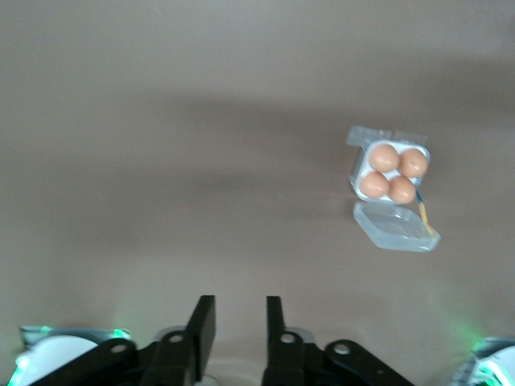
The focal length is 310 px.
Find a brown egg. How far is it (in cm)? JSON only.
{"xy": [414, 161], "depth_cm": 45.8}
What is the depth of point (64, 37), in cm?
38.7
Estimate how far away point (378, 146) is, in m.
0.462
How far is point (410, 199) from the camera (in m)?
0.484
